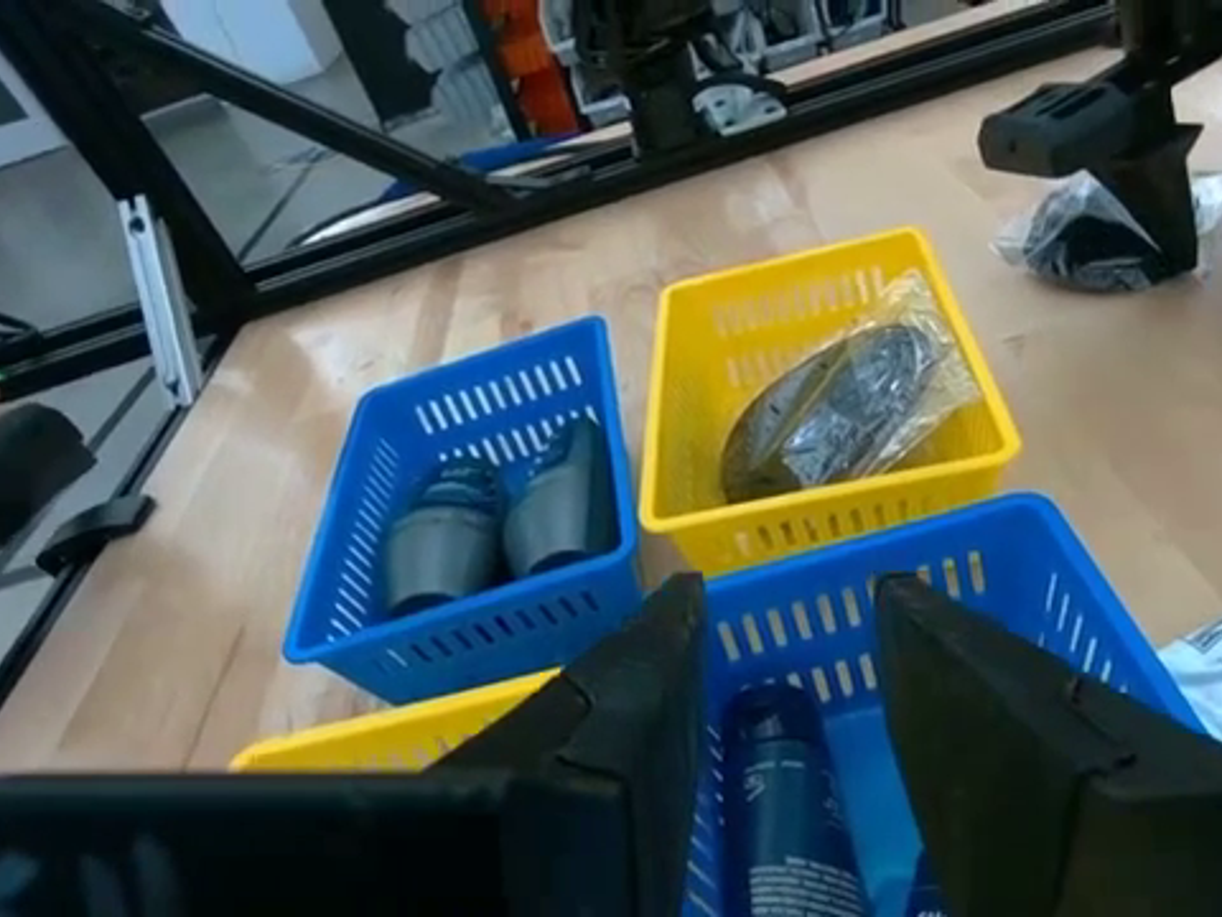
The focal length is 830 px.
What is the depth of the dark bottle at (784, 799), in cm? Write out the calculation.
Physical size ≈ 2.8 cm
Edge pixels: (724, 799), (838, 799)
Apparent size = 838 - 724 = 114 px
Depth = focal length × physical size / apparent size = 830 × 2.8 / 114 = 20.4 cm
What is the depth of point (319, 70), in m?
4.745
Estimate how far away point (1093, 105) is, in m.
0.296
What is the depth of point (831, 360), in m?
0.317
